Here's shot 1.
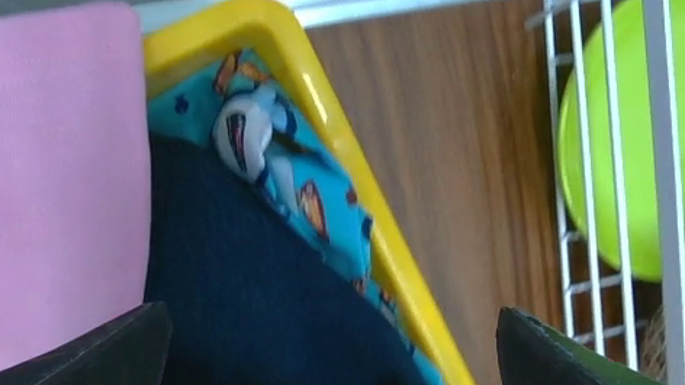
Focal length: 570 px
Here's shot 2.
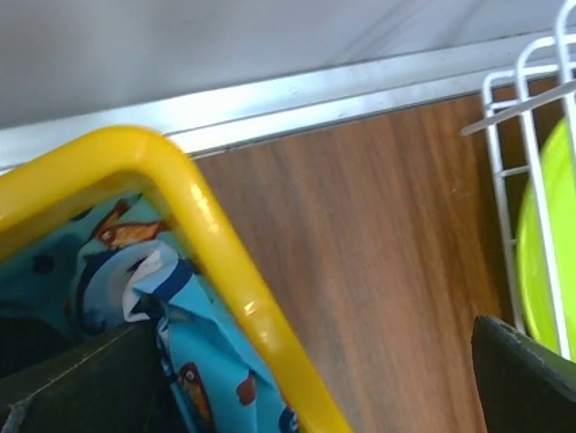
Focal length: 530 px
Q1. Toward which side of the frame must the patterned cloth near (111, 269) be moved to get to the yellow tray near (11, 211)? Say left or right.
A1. Left.

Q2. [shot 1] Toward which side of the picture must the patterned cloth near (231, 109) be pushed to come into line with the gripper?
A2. Right.

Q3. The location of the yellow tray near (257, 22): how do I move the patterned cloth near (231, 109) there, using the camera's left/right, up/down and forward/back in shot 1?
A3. Right by 0.4 inches, up by 1.3 inches, back by 0.0 inches.

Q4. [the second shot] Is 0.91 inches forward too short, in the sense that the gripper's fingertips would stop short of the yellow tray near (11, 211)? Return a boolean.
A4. False

